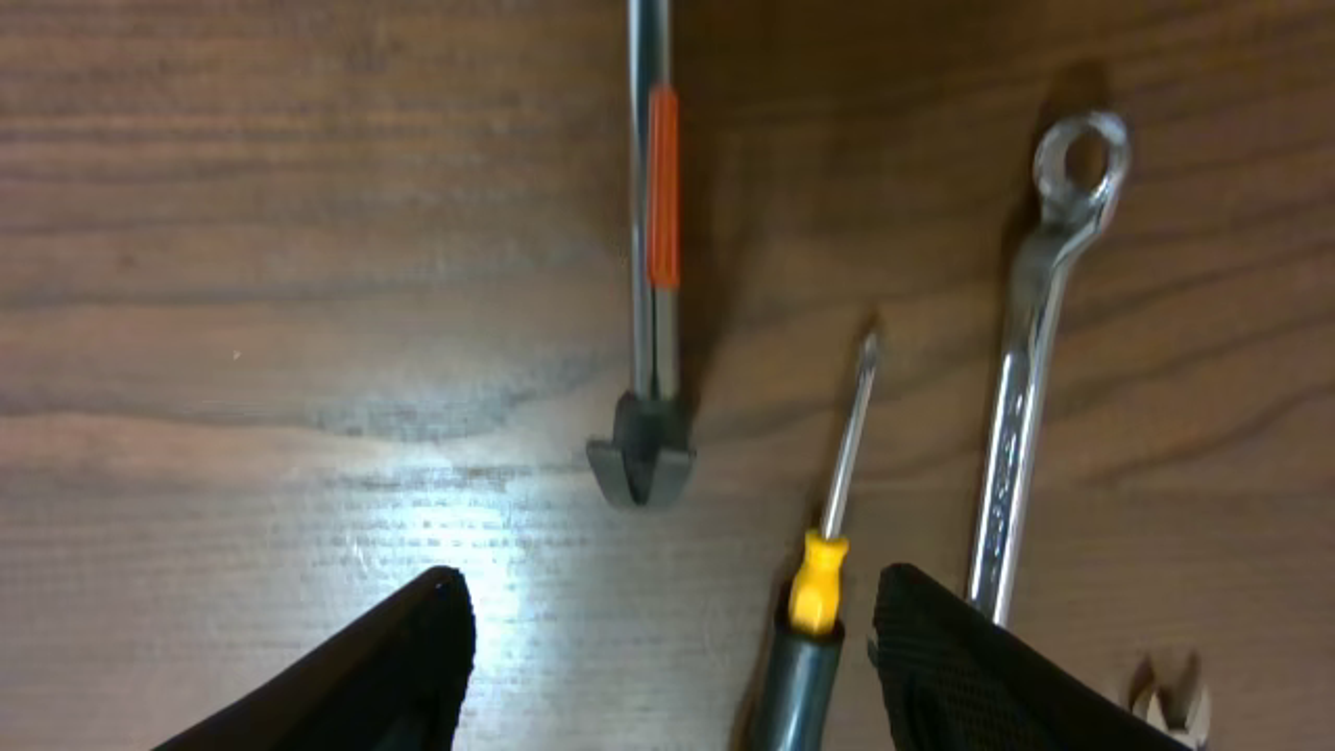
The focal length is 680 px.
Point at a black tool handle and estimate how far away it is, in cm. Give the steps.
Position in the image: (785, 716)
Opposite edges: (765, 674), (830, 689)
Size in the image = √((830 − 765)² + (689 − 674)²) = 67 px
Actual size ≈ 1.6 cm
Depth = focal length × actual size ÷ size in the image = 680 × 1.6 ÷ 67 = 16.2 cm
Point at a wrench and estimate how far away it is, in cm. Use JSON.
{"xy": [1077, 209], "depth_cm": 14.8}
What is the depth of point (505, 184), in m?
0.151
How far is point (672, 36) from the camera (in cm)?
14.3
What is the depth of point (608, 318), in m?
0.159
